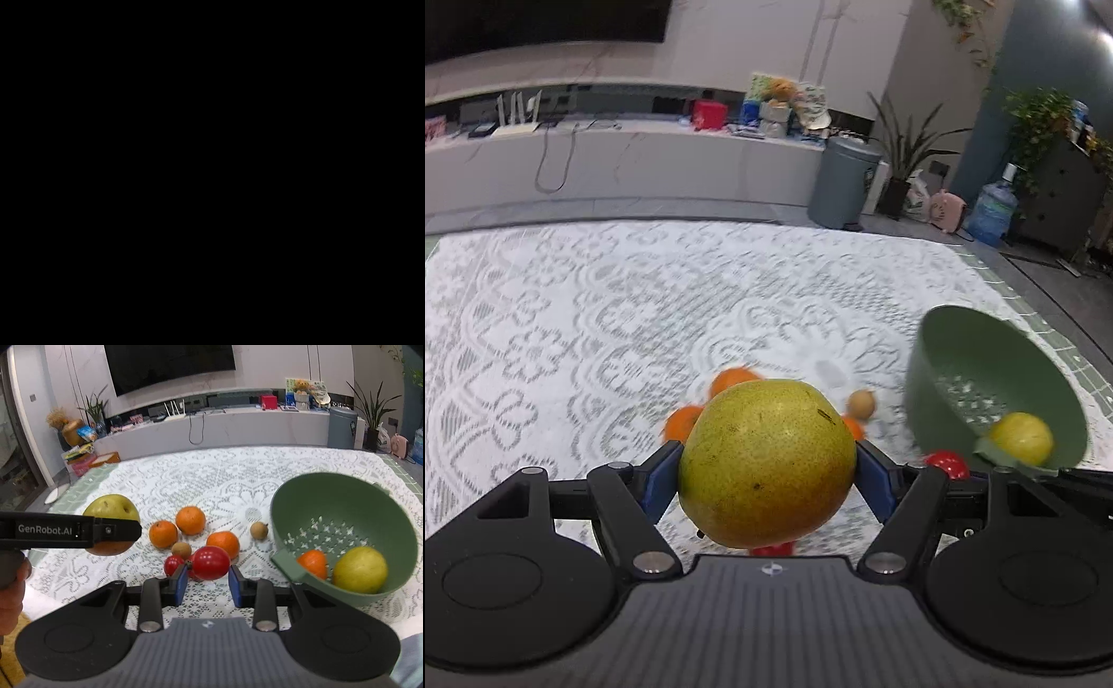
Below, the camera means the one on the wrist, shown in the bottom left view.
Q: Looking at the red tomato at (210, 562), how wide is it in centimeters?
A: 2.9
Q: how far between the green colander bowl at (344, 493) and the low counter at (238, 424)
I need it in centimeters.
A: 150.4
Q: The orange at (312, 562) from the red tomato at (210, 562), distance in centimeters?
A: 12.1
